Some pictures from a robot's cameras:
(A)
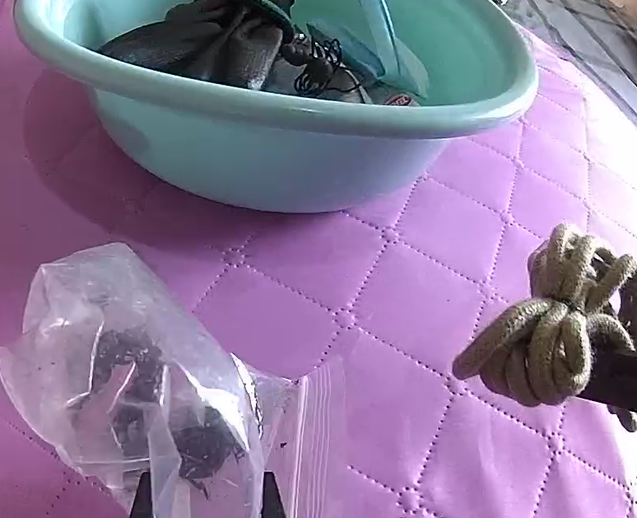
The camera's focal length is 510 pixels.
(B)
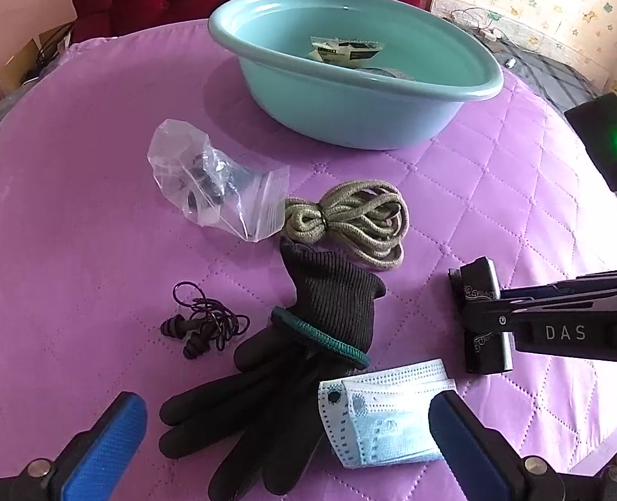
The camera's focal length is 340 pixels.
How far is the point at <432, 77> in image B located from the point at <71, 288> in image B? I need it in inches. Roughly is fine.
16

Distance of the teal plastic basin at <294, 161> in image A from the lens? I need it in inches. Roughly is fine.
8

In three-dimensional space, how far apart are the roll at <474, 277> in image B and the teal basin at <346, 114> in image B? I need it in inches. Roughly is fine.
6

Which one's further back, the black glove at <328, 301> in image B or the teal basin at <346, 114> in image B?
teal basin

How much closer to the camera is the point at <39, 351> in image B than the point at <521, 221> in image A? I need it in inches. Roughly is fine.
5

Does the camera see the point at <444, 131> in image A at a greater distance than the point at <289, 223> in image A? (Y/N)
N

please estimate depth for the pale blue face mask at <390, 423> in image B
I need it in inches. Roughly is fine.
5

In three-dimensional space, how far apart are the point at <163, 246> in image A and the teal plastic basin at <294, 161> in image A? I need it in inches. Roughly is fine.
3

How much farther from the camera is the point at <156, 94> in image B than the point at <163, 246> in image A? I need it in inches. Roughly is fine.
3

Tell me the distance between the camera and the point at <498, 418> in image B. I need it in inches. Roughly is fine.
7

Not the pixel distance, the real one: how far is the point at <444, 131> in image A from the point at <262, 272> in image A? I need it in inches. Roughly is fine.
4

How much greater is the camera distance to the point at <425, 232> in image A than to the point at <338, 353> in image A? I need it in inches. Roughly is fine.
2

